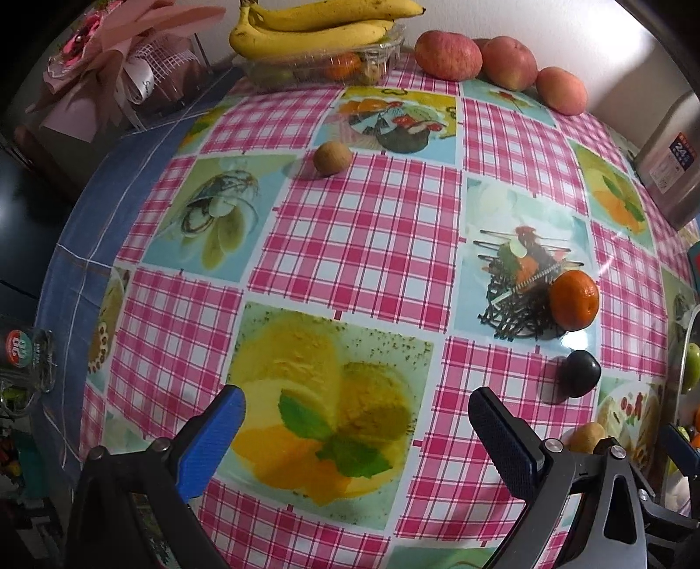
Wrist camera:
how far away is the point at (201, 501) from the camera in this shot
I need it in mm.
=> 123 millimeters
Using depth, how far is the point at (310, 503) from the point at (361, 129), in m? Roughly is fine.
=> 0.27 meters
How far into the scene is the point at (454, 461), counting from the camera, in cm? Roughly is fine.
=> 12 centimeters
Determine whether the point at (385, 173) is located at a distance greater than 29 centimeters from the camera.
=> no
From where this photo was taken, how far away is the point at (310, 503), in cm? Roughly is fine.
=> 12 centimeters
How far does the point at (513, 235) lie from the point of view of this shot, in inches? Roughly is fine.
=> 6 inches
